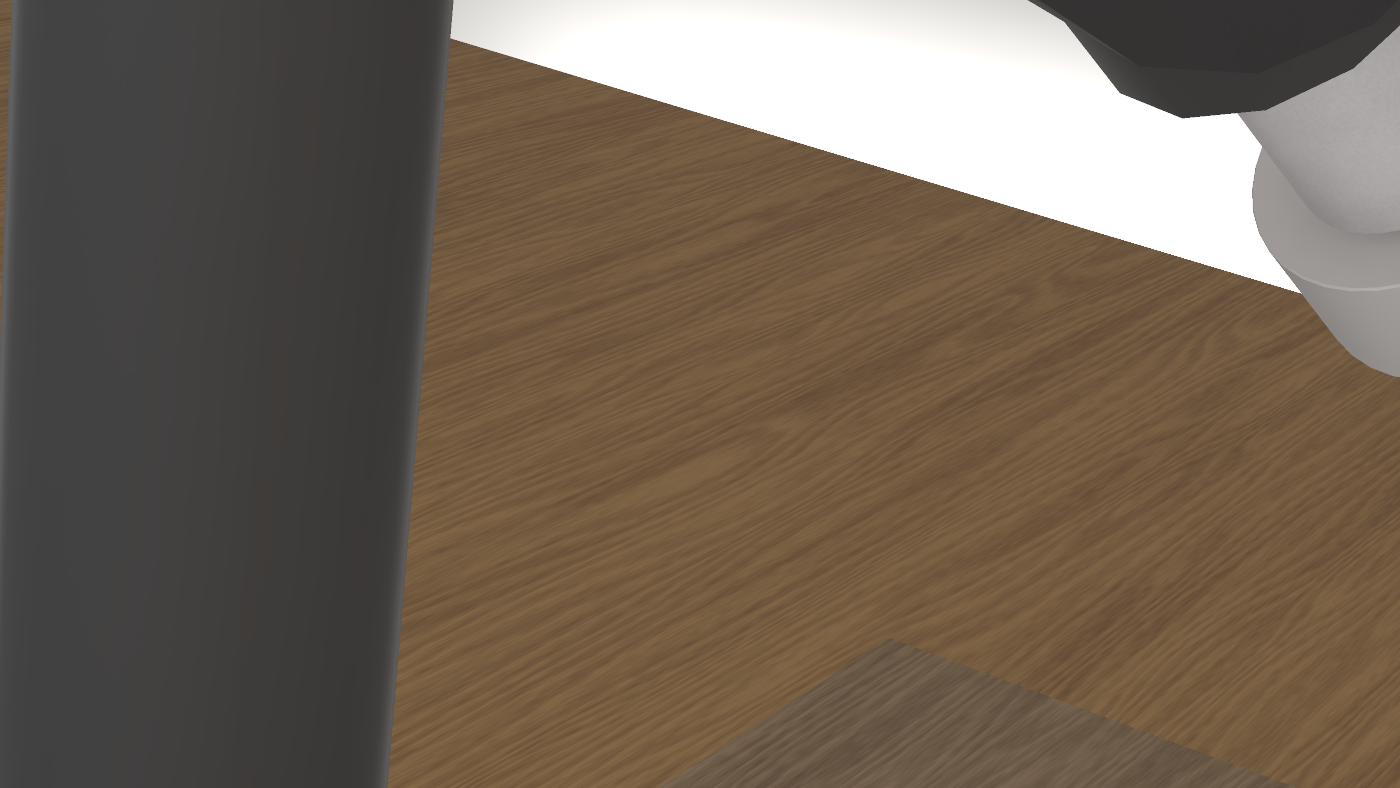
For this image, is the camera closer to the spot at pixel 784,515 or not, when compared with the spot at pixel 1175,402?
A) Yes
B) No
A
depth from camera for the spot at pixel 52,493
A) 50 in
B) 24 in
B
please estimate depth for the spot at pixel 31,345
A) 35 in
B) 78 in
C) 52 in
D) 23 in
D
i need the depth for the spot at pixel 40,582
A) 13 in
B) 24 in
B
